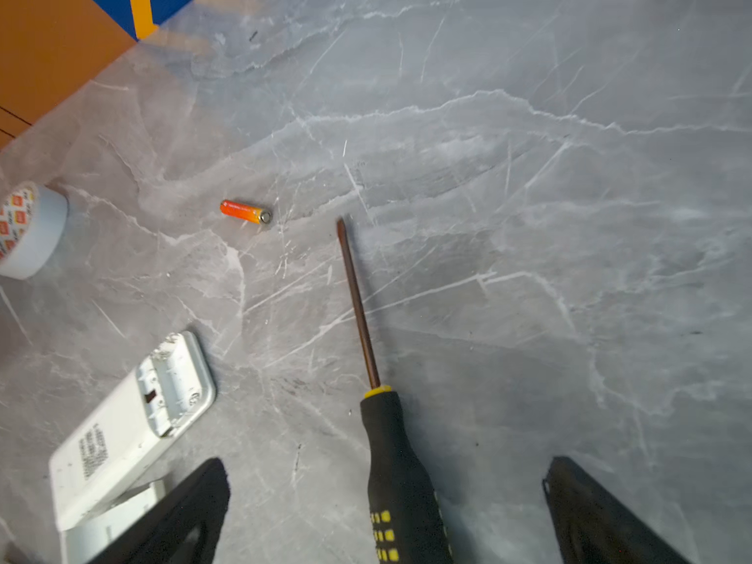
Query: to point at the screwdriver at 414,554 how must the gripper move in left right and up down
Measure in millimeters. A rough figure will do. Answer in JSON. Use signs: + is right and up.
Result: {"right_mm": 11, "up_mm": -44}
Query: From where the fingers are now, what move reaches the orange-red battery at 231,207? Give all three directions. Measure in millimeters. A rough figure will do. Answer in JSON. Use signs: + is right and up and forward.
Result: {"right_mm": -106, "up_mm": 28, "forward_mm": 172}
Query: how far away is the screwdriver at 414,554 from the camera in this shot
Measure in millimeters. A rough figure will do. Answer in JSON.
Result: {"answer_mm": 117}
